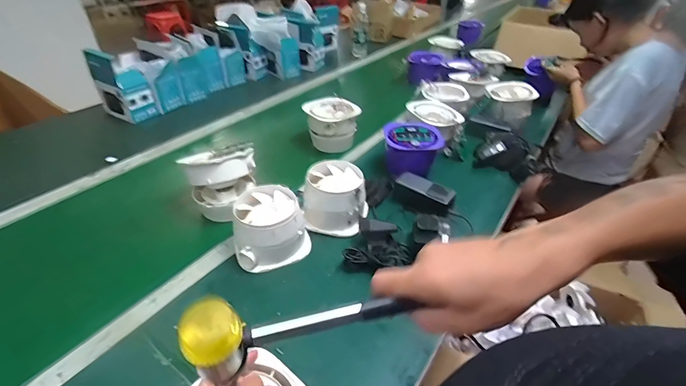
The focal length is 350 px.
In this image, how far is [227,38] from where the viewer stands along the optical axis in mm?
1201

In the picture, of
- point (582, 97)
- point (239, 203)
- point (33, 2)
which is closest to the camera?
point (239, 203)

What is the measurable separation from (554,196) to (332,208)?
3.008 feet

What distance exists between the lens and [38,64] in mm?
1920

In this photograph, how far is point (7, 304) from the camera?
609mm

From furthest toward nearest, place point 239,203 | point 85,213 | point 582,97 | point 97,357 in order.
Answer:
point 582,97
point 85,213
point 239,203
point 97,357

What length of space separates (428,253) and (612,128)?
3.277 ft

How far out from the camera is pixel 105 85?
102.0 centimetres

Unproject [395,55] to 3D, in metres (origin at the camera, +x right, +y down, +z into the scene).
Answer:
(0.260, -0.680, 1.699)

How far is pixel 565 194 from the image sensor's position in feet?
3.81

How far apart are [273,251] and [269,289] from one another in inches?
2.62

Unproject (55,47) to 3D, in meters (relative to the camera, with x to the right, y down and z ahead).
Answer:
(-1.530, -0.779, 1.938)

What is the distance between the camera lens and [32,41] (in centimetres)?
186.3

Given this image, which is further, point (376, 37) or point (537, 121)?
point (376, 37)

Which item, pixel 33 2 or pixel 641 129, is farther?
pixel 33 2

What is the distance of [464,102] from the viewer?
1017 mm

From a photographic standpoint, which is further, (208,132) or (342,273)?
(208,132)

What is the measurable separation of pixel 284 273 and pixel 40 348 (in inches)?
16.14

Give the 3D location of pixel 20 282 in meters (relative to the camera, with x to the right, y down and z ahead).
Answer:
(-0.552, 0.154, 0.633)

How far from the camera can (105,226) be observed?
29.31 inches

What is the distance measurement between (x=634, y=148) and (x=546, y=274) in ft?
3.81

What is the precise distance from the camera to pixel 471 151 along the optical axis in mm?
905

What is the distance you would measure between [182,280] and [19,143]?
71.9cm
